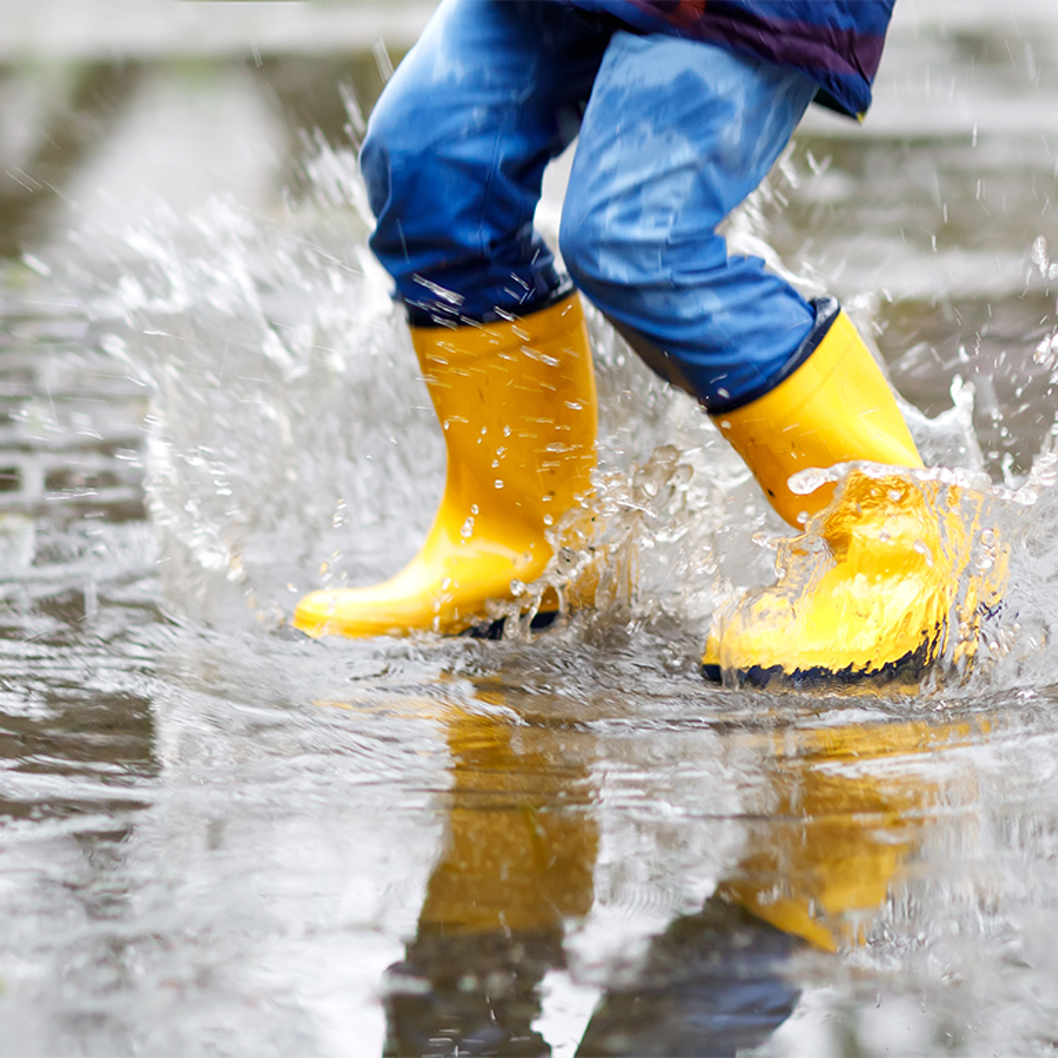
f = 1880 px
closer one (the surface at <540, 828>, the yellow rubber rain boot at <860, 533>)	The surface at <540, 828>
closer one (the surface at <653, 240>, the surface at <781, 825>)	The surface at <781, 825>
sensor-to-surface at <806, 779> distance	92.0 cm
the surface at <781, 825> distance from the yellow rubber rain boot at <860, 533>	29.2 cm
